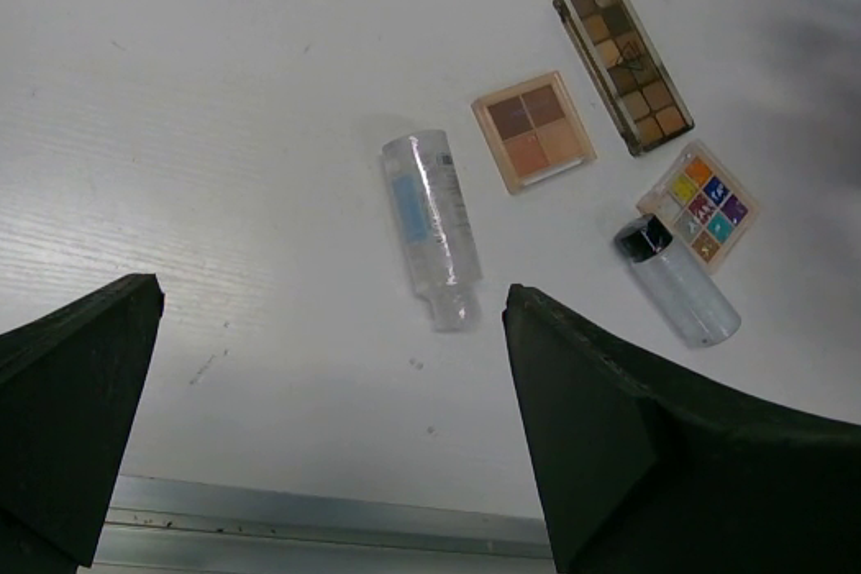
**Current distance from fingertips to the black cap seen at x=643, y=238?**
~32.7 cm.

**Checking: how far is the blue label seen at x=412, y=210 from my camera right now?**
~38.4 cm.

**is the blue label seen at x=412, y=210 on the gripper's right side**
Yes.

